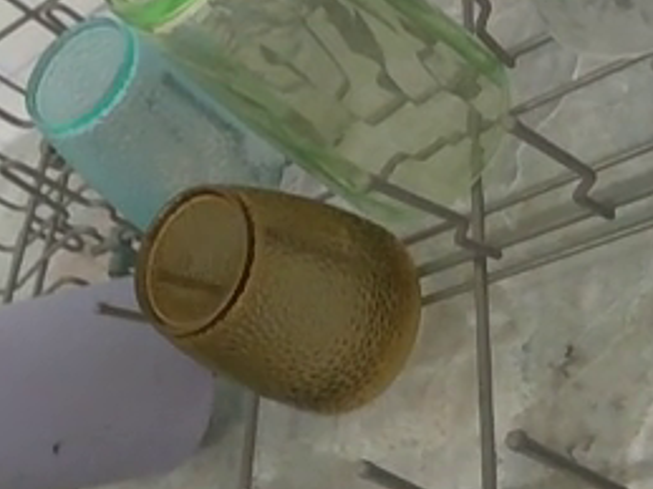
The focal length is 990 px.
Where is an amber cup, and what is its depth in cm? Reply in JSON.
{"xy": [286, 291], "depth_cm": 30.0}
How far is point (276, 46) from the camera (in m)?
0.308
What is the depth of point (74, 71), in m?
0.395
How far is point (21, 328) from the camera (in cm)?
36.0
